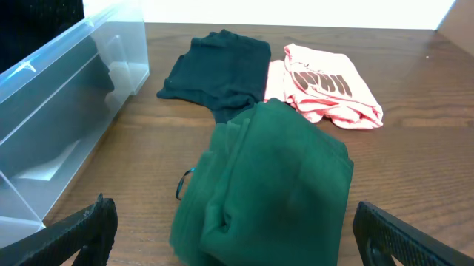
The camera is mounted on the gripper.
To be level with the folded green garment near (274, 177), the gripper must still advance 8 cm.
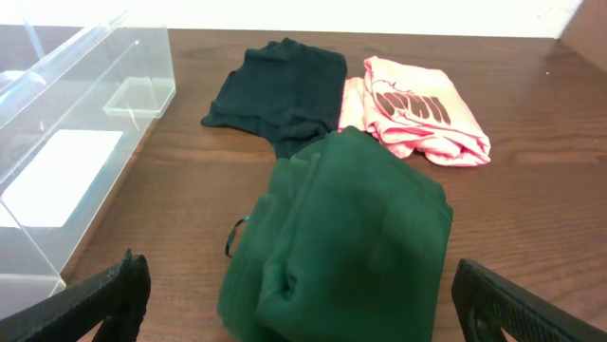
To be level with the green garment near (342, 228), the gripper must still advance 8 cm.
